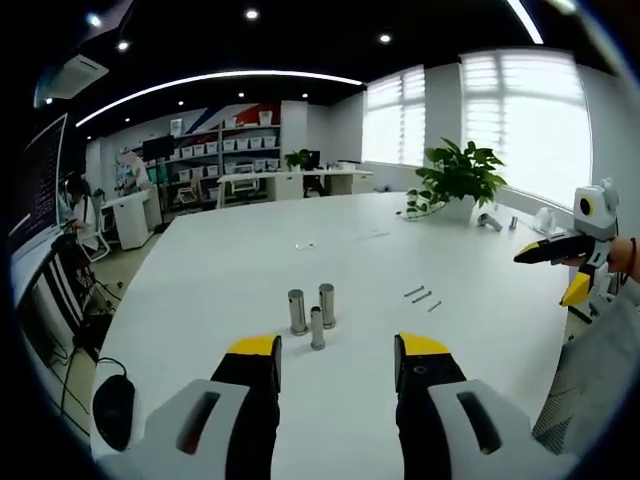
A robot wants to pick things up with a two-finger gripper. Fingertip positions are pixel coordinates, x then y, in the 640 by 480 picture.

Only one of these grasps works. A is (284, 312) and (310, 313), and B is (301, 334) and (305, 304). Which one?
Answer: A

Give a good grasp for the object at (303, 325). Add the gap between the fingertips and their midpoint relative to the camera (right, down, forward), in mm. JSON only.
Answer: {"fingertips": [[285, 321], [309, 304]], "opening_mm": 46, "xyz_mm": [-47, 89, 261]}

